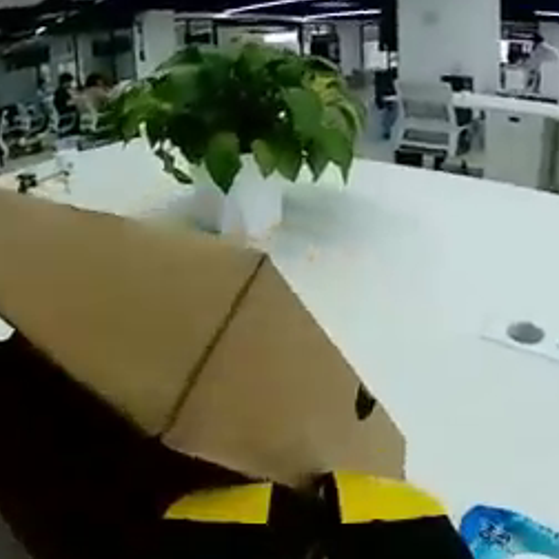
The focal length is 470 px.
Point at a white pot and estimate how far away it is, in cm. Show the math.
Location: (249, 209)
Edges: (196, 197), (280, 197)
Size in the image = 280 − 196 = 84 px
Real size ≈ 13.2 cm
Distance from the camera = focal length × real size ÷ size in the image = 470 × 13.2 ÷ 84 = 73.9 cm
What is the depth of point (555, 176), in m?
2.853
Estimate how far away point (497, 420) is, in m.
0.329
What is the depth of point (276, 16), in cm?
563.4
